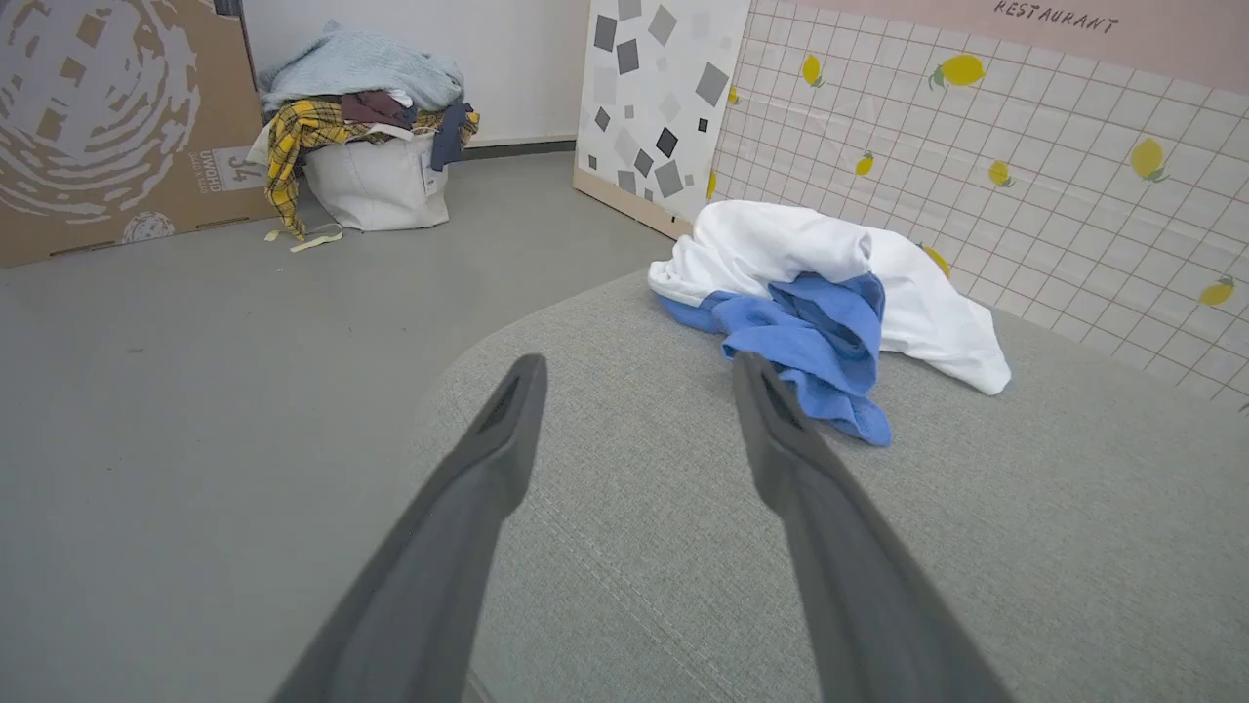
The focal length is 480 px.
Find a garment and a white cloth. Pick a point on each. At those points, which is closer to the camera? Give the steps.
Garment: at (353, 62), depth ≈ 101.5 cm
White cloth: at (761, 242), depth ≈ 35.9 cm
Comparison: 35.9 < 101.5
Closer to the camera: white cloth
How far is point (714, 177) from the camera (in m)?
1.234
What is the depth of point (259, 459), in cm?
64.9
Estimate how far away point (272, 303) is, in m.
0.938
